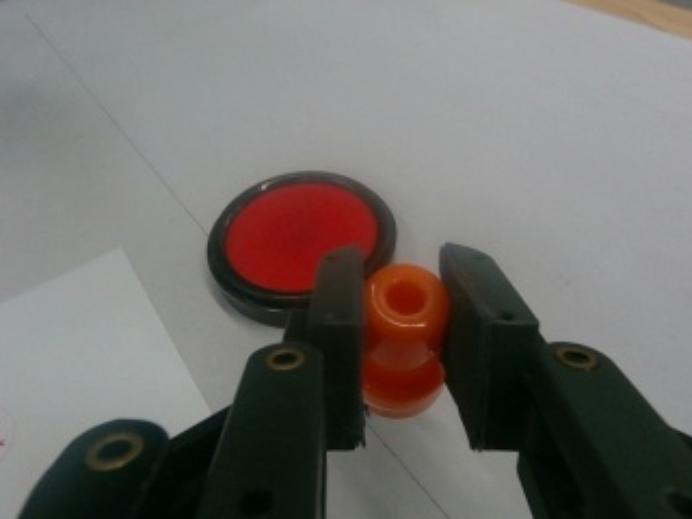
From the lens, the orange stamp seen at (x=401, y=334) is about 8.7 centimeters away.
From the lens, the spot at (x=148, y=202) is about 21.0 centimeters away.
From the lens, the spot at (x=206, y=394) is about 14.8 centimeters away.
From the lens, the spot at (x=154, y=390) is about 15.0 centimeters away.
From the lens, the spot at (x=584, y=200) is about 19.1 centimeters away.
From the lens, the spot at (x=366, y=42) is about 29.9 centimeters away.
